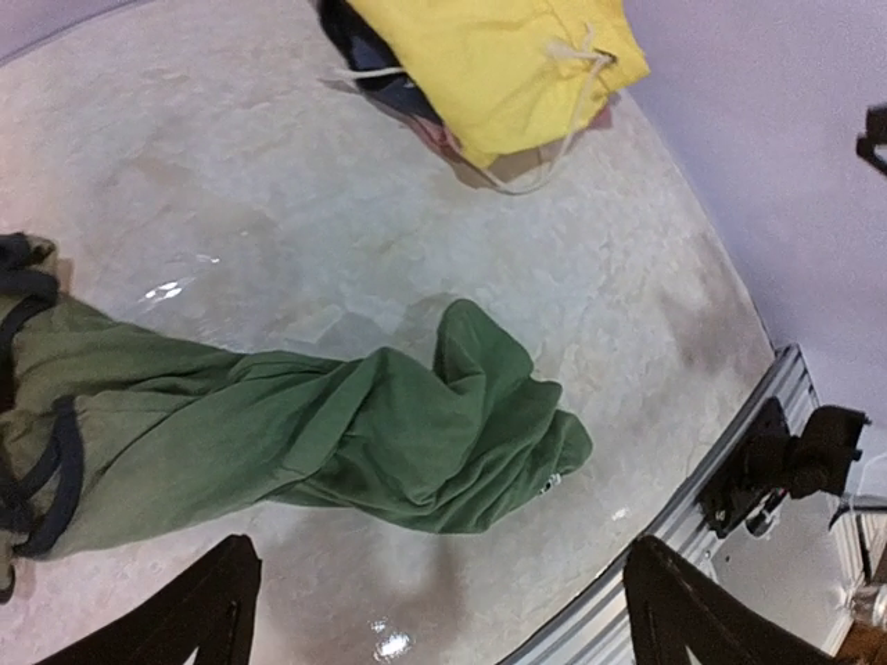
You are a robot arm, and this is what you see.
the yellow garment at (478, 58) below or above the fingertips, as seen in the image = above
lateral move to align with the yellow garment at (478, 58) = right by 30 mm
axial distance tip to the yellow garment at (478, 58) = 342 mm
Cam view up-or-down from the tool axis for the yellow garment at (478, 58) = up
